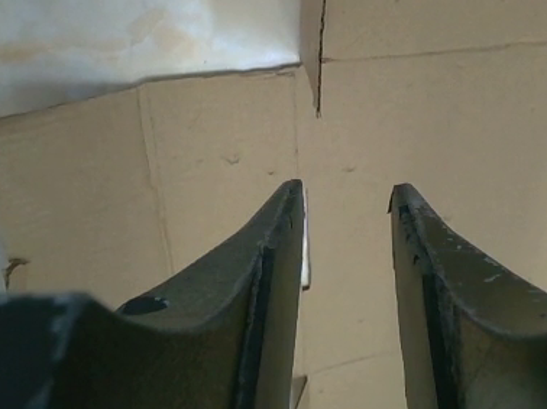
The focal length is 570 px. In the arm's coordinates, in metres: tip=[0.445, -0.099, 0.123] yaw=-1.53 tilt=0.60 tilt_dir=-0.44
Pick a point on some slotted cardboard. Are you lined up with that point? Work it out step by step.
Slotted cardboard: pixel (531, 70)
Where the gripper would land if lowered straight down: (282, 90)
Gap right in the picture ≈ 0.126 m
Gap up in the picture ≈ -0.002 m
Picture right, in the arm's axes = (cos(yaw), sin(yaw)) = (cos(-1.53), sin(-1.53)) = (0.041, -0.999)
Picture up, in the arm's axes = (-sin(yaw), cos(yaw)) = (0.999, 0.041)
Move = gap right · picture right + gap up · picture up = 0.126 · (0.041, -0.999) + (-0.002) · (0.999, 0.041) = (0.003, -0.126) m
Target = tip + move = (0.445, -0.099) + (0.003, -0.126) = (0.448, -0.225) m
Length of the move = √(0.003² + (-0.126)²) = 0.126 m
Lined up (within 0.02 m)? 0.126 ≥ 0.02, so no
